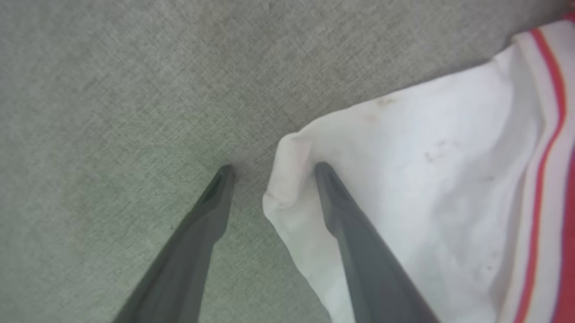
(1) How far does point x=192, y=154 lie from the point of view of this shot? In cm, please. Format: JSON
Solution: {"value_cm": 9}
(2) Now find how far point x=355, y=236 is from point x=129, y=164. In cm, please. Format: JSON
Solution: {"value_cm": 10}
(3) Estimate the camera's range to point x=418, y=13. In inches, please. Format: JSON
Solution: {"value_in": 3}
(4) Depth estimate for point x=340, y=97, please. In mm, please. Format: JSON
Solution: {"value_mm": 87}
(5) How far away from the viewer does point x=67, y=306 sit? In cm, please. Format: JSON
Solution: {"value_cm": 12}
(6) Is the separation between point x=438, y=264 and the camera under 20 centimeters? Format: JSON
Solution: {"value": true}
